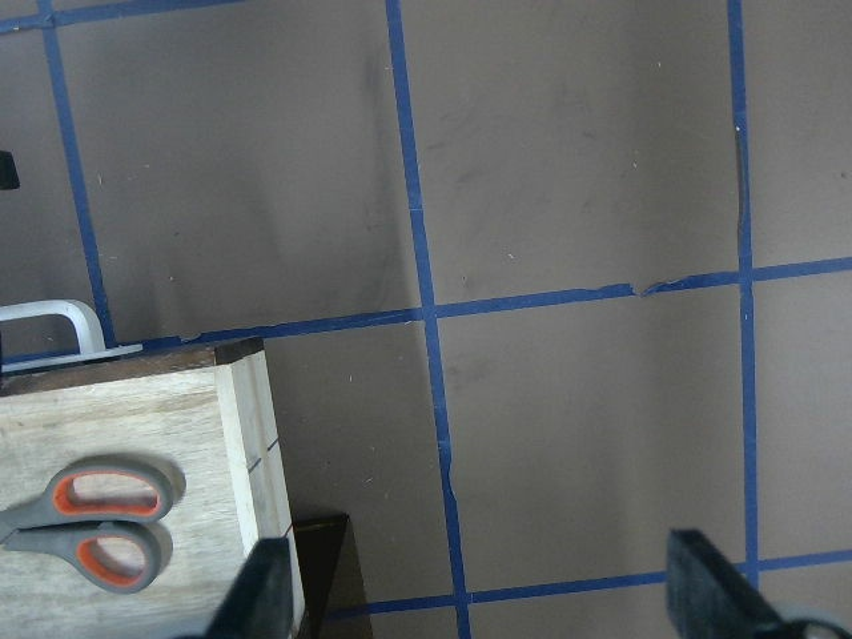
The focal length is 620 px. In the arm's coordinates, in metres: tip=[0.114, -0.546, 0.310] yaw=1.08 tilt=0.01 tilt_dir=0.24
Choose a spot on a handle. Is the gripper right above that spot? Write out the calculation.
Handle: at (60, 505)
Where the gripper would land: (446, 353)
Error right in the image ≈ -0.228 m
Error up in the image ≈ -0.063 m
Image right, in the arm's axes = (cos(yaw), sin(yaw)) = (cos(1.08), sin(1.08)) = (0.471, 0.882)
Image up, in the arm's axes = (-sin(yaw), cos(yaw)) = (-0.882, 0.471)
Move = error right × image right + error up × image up = -0.228 × (0.471, 0.882) + (-0.063) × (-0.882, 0.471) = (-0.052, -0.231) m
New position = tip + move = (0.114, -0.546) + (-0.052, -0.231) = (0.062, -0.777) m
Length of the move = √((-0.052)² + (-0.231)²) = 0.237 m
Lined up (within 0.02 m)? 0.237 ≥ 0.02, so no
